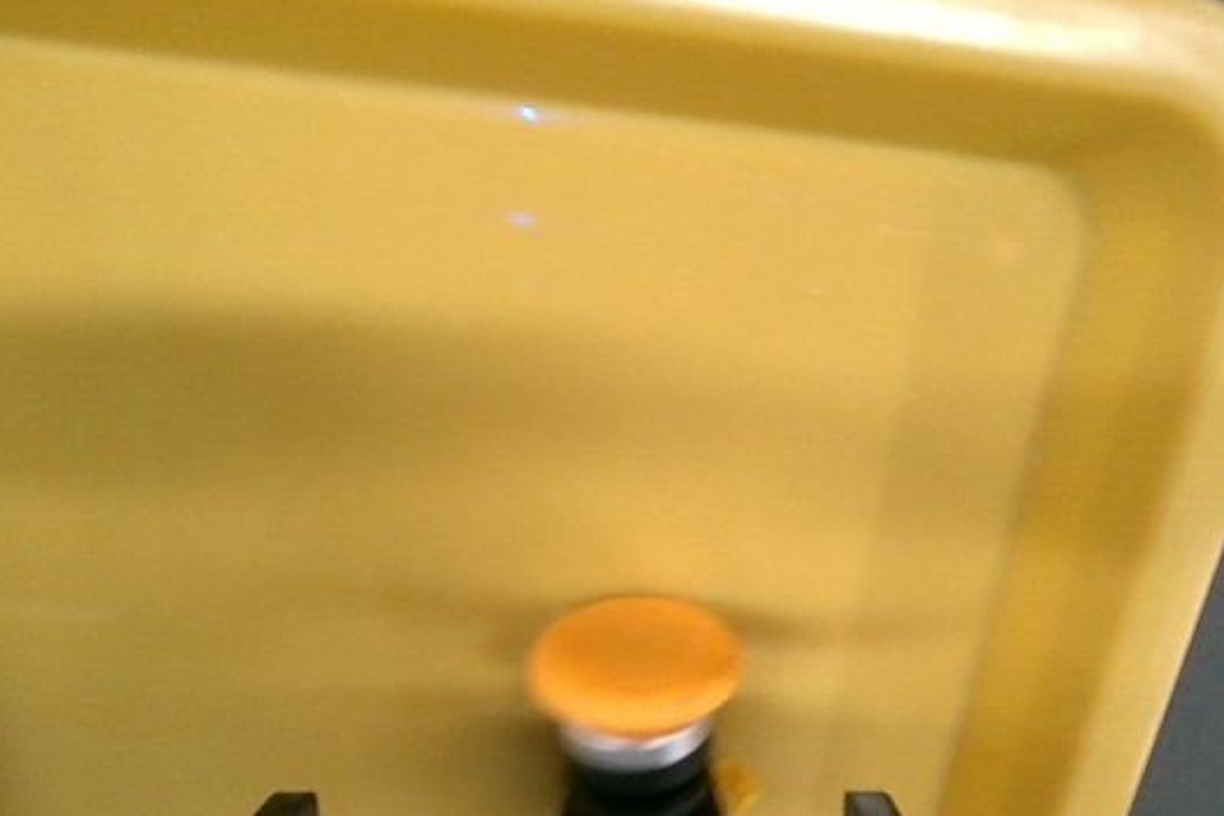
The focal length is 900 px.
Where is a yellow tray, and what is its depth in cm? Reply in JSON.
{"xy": [355, 314], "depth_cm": 16.0}
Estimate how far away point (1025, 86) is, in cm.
13.9
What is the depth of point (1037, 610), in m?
0.18
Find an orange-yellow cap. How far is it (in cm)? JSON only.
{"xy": [640, 666], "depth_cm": 16.0}
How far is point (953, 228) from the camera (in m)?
0.16
